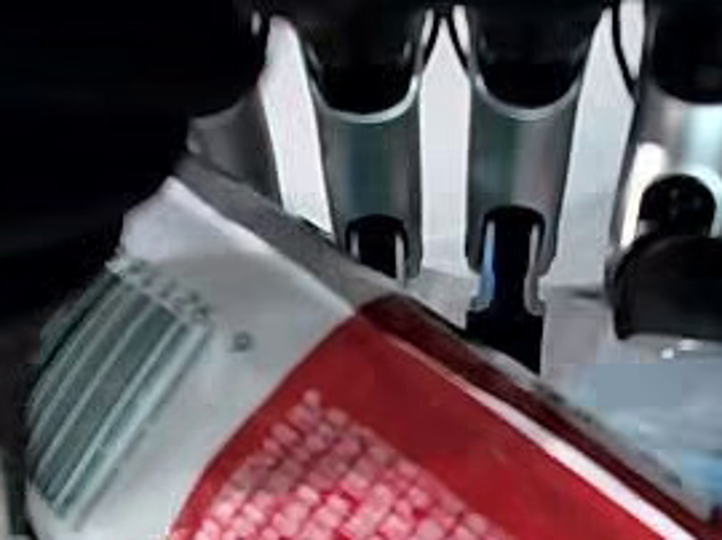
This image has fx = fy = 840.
The front-to-back separation from point 145,447 back to point 383,65 is 3.4 cm.
The offset in depth of point 52,359 relative to point 161,172 is 2.1 cm.
The depth of point 685,231 is 11.9 cm.
